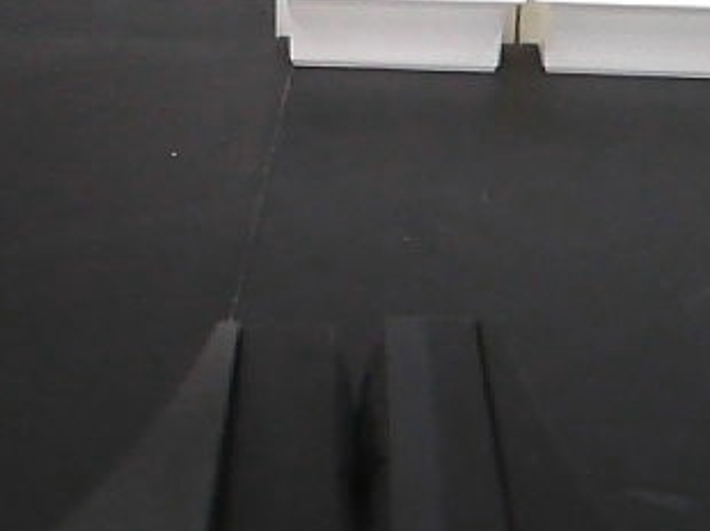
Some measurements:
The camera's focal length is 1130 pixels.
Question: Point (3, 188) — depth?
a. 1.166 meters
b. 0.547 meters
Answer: b

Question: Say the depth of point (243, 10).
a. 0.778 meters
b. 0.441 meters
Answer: a

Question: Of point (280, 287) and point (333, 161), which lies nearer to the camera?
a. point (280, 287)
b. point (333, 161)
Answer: a

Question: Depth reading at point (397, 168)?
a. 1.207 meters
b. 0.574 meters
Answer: b

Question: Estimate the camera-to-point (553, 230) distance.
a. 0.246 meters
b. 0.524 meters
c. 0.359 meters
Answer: b

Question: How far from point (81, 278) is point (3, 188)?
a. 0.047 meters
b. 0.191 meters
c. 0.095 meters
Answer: c

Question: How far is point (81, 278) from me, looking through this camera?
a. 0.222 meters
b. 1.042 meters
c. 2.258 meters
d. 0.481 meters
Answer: d

